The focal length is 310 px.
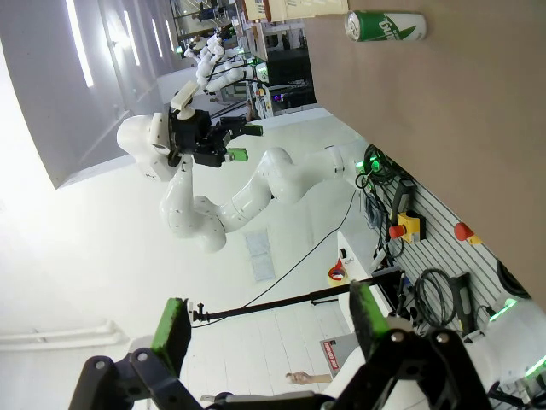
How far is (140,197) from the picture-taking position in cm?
214.9

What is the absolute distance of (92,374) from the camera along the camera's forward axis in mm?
94

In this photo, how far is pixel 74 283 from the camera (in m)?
2.473

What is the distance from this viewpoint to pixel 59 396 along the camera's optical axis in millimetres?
2407

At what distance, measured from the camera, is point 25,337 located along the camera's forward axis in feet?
9.127

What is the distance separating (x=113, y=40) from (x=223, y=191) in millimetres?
3618

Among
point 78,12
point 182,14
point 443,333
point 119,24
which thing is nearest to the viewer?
point 443,333

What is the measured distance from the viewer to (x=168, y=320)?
13.8 centimetres

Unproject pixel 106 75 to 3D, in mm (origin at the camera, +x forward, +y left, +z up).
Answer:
(3497, 2292, 1856)

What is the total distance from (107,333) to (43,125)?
2.253 m

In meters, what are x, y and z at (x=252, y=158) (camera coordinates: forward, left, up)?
(2.117, 0.145, 0.364)

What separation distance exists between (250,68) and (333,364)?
3.134 meters

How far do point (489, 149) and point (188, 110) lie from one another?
54.0cm

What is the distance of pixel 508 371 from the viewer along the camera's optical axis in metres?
0.356

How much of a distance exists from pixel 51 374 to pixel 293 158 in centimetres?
377.3

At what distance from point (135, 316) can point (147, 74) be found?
15.842 ft

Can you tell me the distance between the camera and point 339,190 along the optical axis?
2431 mm

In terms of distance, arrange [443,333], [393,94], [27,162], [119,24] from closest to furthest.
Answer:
[443,333] < [393,94] < [27,162] < [119,24]

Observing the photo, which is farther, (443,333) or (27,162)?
(27,162)

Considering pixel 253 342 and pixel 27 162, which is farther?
pixel 253 342

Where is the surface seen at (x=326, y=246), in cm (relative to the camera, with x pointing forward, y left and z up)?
(267.1, -47.2, -31.5)

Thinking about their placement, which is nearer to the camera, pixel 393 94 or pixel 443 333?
pixel 443 333

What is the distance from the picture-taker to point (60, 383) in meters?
2.575
